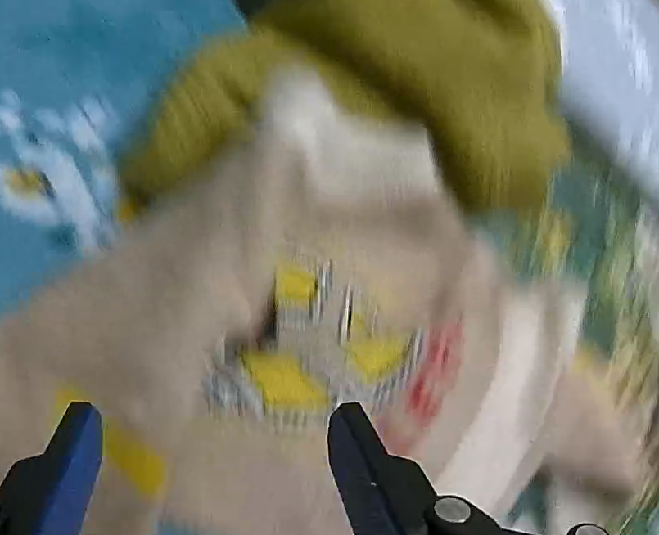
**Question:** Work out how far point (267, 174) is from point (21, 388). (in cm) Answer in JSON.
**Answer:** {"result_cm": 16.4}

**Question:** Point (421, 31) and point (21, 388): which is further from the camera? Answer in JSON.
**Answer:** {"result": "point (421, 31)"}

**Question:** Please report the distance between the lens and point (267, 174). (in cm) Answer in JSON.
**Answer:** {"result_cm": 25.6}

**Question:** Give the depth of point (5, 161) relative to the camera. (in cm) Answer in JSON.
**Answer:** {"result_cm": 24.6}

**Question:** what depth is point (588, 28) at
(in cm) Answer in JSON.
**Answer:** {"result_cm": 65.5}

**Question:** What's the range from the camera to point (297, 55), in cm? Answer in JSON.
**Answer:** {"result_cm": 34.2}

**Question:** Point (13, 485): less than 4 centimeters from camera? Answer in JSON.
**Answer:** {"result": false}

